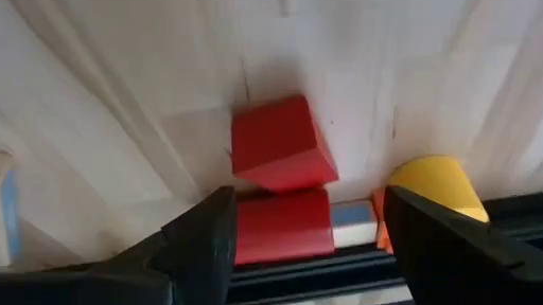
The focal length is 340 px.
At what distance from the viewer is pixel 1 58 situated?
0.335 ft

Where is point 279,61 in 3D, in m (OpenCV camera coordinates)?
(0.003, -0.029, 0.111)

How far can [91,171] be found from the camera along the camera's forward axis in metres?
0.14

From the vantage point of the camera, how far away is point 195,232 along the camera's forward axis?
75 mm

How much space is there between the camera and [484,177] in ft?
0.58

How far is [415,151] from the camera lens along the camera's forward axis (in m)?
0.15

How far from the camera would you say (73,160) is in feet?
0.46

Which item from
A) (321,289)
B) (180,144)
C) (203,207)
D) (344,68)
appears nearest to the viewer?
(203,207)

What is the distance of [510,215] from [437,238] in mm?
155

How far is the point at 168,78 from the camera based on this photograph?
112mm

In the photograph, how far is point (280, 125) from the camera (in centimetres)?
12.0

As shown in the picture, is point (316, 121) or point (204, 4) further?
point (316, 121)

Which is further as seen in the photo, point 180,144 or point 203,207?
point 180,144

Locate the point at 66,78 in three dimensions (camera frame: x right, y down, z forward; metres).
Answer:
(-0.065, -0.023, 0.109)

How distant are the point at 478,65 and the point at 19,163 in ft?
0.58

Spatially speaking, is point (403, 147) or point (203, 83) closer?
point (203, 83)

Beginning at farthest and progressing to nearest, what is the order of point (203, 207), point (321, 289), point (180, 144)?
1. point (321, 289)
2. point (180, 144)
3. point (203, 207)

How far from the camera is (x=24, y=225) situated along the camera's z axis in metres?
0.17

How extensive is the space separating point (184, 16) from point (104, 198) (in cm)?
10.3

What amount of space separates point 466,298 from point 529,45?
0.312 ft

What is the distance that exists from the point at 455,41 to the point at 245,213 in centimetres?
10.6

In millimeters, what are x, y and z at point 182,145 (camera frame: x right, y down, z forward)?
(-35, -3, 138)

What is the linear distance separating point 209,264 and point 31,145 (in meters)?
0.10
